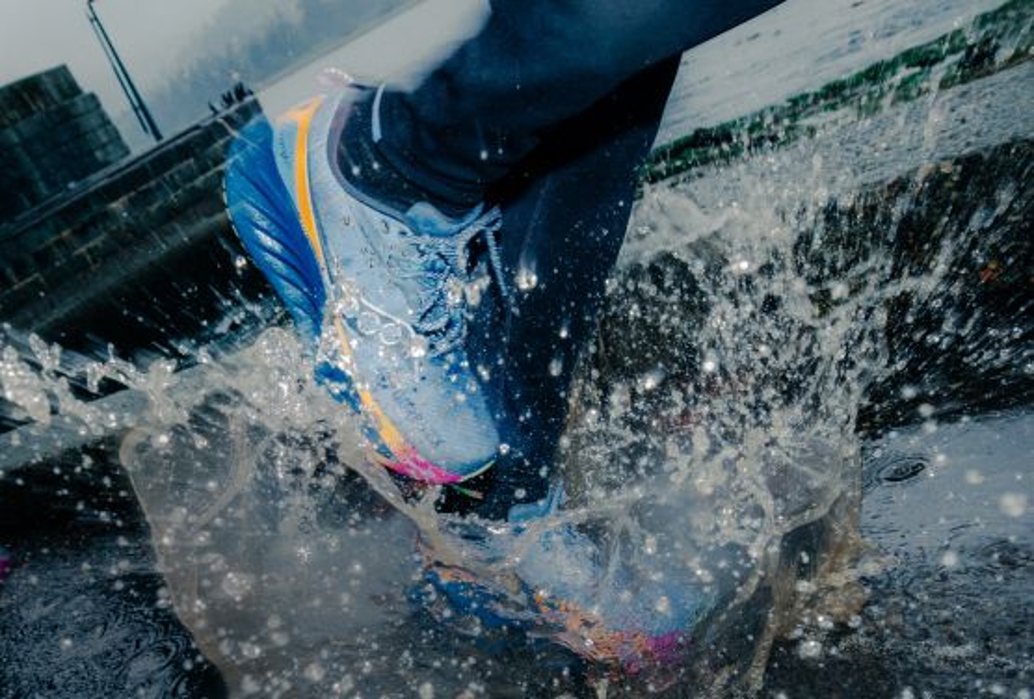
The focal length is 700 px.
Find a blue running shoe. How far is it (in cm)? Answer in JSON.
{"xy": [367, 292], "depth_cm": 44.1}
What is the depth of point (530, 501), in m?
0.53
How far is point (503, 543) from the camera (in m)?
0.55
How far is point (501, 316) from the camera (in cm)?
46.9
